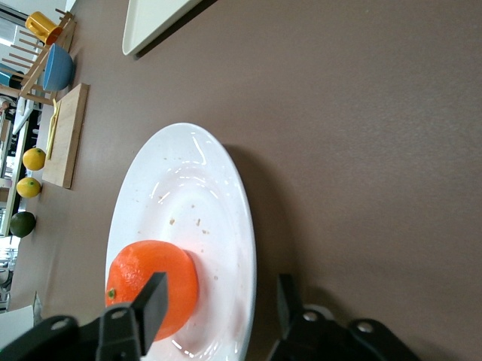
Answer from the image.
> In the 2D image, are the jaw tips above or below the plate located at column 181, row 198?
In the 2D image, the jaw tips are below the plate located at column 181, row 198.
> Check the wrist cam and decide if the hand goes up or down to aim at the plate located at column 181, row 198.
Go up to aim at the plate located at column 181, row 198.
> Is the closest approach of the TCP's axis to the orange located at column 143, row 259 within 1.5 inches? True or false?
false
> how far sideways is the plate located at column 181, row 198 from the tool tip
About 1.7 inches left.
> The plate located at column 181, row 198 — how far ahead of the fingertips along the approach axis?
About 4.1 inches, forward only.
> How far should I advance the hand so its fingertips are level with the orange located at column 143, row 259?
About 2.0 inches, forward only.
